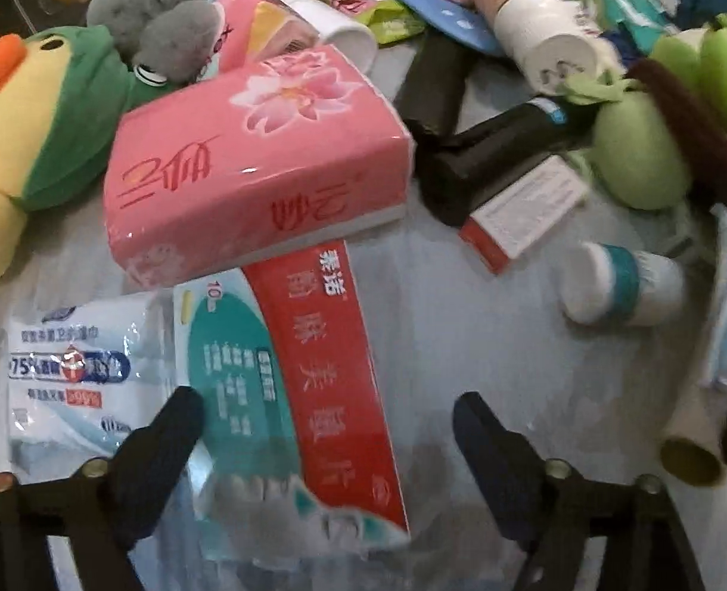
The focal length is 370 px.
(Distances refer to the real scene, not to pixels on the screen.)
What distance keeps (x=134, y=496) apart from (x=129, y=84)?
0.589 ft

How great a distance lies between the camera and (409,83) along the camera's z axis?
0.166 m

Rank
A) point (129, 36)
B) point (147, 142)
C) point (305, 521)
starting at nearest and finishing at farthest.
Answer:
1. point (305, 521)
2. point (147, 142)
3. point (129, 36)

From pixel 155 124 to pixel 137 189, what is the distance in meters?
0.038

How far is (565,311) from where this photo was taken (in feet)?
0.477

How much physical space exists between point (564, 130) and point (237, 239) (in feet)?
0.544

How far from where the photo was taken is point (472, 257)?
0.508 ft

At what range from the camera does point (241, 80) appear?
5.18 inches

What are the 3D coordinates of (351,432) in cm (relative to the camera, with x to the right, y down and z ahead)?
(-0.3, 4.1, 10.5)

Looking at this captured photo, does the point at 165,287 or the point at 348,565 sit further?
the point at 165,287

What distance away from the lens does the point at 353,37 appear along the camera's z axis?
0.169 metres

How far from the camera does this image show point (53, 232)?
0.521 feet

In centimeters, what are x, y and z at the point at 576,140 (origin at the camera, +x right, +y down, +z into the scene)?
(11.9, -8.3, 16.3)

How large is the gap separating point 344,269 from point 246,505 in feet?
0.281

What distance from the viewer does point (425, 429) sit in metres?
0.128

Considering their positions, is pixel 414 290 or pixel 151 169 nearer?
pixel 151 169

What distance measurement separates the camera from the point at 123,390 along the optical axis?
0.113 metres
